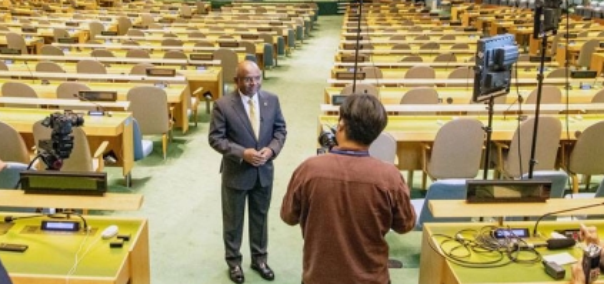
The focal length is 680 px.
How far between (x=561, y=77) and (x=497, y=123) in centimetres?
263

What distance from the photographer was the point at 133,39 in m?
12.1

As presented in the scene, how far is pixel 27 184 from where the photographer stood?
10.5 feet

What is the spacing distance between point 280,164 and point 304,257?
14.4 feet

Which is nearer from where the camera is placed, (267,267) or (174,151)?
(267,267)

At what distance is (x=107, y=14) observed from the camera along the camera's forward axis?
17.7 meters

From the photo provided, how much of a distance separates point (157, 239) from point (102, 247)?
2.24 metres

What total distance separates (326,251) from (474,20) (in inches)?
716

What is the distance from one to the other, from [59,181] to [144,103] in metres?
3.73

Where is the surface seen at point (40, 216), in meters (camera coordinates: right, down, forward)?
(-1.29, 0.37, 3.28)

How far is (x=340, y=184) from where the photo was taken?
2.67 metres

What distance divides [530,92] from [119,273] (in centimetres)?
608

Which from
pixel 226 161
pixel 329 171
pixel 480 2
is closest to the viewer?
pixel 329 171

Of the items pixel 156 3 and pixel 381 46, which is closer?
pixel 381 46

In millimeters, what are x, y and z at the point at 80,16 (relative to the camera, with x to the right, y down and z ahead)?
(-5746, -3263, 17305)

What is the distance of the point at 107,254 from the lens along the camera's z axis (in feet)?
9.72

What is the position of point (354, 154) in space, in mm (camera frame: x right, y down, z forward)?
(211, 51, 2712)

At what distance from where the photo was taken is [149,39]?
12275 millimetres

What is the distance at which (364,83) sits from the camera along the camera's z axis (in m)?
7.49

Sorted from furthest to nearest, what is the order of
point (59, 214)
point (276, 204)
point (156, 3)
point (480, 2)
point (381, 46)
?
point (480, 2)
point (156, 3)
point (381, 46)
point (276, 204)
point (59, 214)

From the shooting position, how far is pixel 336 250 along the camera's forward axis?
8.97 feet

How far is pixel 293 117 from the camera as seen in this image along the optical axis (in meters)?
9.37

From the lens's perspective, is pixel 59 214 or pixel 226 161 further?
pixel 226 161
